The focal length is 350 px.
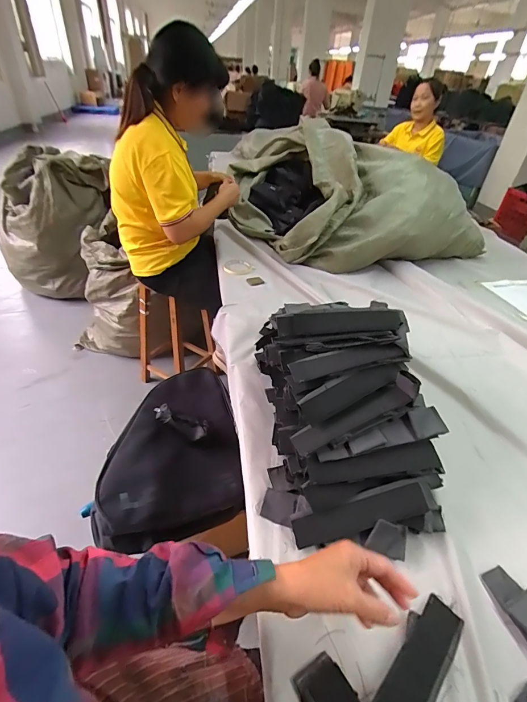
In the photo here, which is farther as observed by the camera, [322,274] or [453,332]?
[322,274]

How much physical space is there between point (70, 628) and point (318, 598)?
211 millimetres

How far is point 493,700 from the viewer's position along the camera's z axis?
1.221ft

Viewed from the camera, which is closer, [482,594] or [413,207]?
[482,594]

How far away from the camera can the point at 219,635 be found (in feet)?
1.326

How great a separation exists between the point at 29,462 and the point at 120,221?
1035 millimetres

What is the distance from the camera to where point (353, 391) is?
53.4 cm

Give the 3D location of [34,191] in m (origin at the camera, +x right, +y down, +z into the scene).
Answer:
(-1.340, -0.939, 2.071)

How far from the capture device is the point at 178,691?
402 mm

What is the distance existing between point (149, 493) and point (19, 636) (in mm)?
689

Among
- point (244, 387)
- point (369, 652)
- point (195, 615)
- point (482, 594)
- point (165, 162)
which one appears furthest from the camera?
point (165, 162)

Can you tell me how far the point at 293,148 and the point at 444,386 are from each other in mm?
1323

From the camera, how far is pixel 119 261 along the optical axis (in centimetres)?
159.7

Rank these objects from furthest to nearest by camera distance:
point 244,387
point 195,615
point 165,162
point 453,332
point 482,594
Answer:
point 165,162, point 453,332, point 244,387, point 482,594, point 195,615

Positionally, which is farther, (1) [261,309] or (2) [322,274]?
(2) [322,274]

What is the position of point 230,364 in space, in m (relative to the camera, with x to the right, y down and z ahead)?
(-0.073, 0.031, 0.779)

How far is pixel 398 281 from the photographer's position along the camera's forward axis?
3.578 feet

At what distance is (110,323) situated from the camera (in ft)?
5.604

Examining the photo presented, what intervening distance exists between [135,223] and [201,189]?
1.189ft

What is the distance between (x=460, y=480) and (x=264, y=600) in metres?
0.384

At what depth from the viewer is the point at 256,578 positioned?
320 mm

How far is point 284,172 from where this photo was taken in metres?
1.462

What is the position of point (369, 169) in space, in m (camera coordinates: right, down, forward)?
(0.400, -0.685, 1.335)
